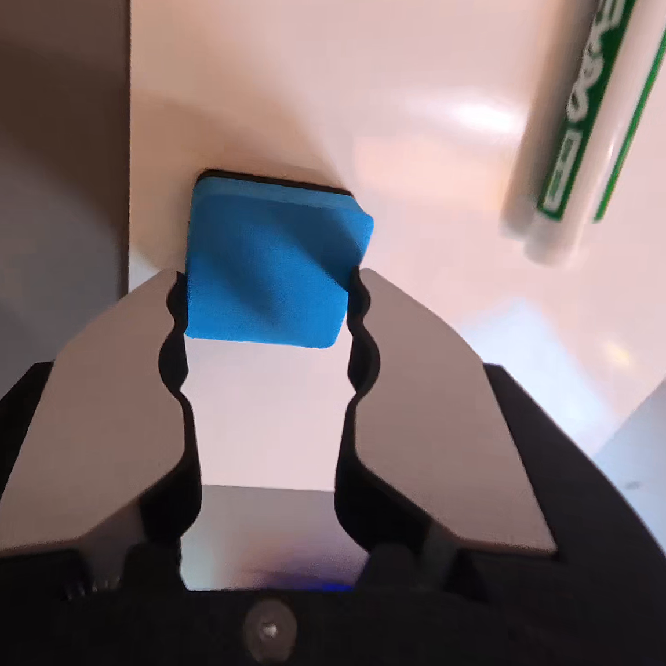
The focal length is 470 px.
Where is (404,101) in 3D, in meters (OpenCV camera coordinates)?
(0.019, -0.066, 0.132)

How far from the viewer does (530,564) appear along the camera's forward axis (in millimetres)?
66

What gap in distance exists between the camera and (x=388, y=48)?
0.122 m

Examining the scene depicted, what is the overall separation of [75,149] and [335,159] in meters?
0.076

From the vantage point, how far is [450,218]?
15.9 cm

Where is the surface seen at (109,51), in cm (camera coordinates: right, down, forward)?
(-5.8, -7.3, 10.9)

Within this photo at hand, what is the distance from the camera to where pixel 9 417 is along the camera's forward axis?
7.4 centimetres

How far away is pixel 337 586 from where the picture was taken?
32.6cm

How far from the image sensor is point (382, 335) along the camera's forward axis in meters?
0.103

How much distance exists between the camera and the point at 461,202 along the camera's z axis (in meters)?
0.156

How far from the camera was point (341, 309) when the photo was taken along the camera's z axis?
147mm

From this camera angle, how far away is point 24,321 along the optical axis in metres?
0.155

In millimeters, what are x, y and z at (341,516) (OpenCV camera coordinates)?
(1, 30, 81)
